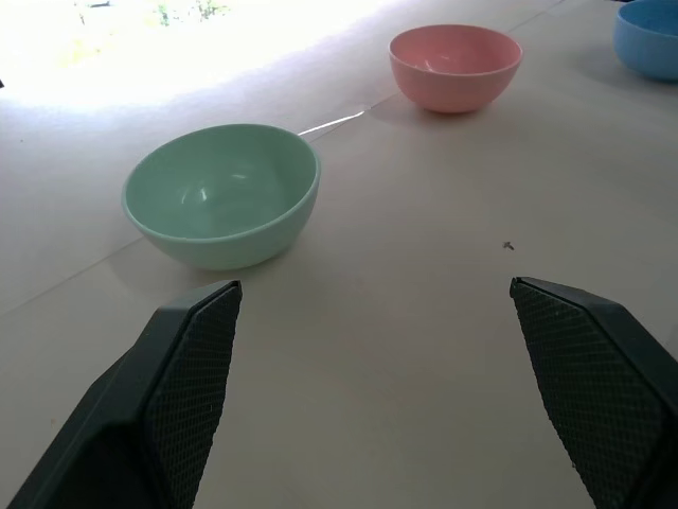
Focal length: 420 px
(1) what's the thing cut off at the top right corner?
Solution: a blue bowl
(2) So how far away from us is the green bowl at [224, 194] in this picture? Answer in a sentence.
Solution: I'd estimate 32.0 cm.
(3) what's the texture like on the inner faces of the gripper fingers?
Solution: they're black with a fine grid-like texture.
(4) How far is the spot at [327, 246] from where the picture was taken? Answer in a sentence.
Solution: The spot at [327, 246] sits about 29.6 cm away.
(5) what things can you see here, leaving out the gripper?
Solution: three bowls on a pale surface
